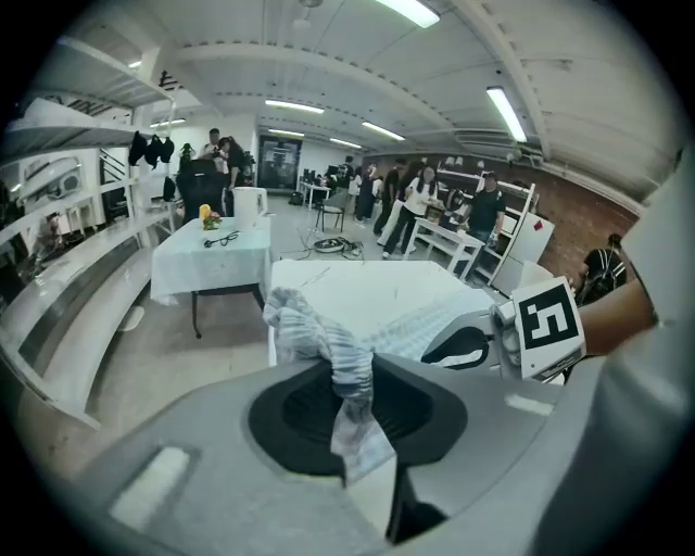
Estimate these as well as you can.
Input: What is the true 3D distance from the spot at <308, 291> to the spot at <305, 253>?
Output: about 1.98 m
Input: Tell me how far into the scene the spot at <474, 167> sits, measured from the camera.
Output: about 2.65 m
Input: How much further from the lens than the spot at <474, 340> is the spot at <391, 327>?
Output: about 0.13 m
Input: The spot at <474, 167> from the spot at <474, 340>, distance?
Output: about 4.18 m
Input: At what distance from the camera does the spot at <286, 184> appear?
Output: about 5.42 m
Input: For this image, is the camera closer to the spot at <308, 291> or not, when compared with the spot at <305, 253>? (Y/N)
Output: Y
